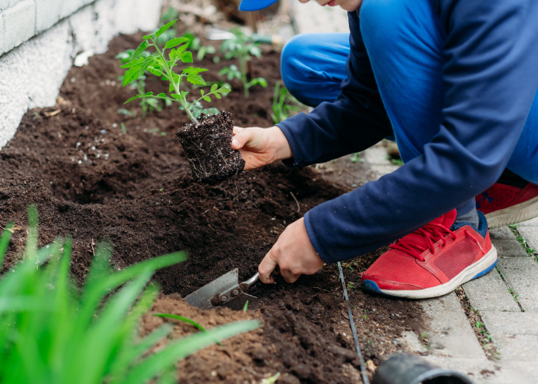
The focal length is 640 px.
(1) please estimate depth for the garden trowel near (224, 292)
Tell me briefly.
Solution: Maybe 36.6 in.
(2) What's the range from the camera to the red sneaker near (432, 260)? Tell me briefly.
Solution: Its depth is about 38.0 in.
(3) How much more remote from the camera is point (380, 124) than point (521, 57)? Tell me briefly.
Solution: My estimate is 12.0 in.
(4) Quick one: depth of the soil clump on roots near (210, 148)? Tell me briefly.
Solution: Its depth is about 37.7 in.
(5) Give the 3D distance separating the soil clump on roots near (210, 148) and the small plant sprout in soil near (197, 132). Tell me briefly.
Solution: 1.2 in or so.
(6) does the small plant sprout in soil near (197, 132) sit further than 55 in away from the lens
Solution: no
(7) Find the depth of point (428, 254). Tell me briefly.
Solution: Looks like 38.2 in.
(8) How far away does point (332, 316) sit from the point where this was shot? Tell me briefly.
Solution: 35.5 in, roughly.
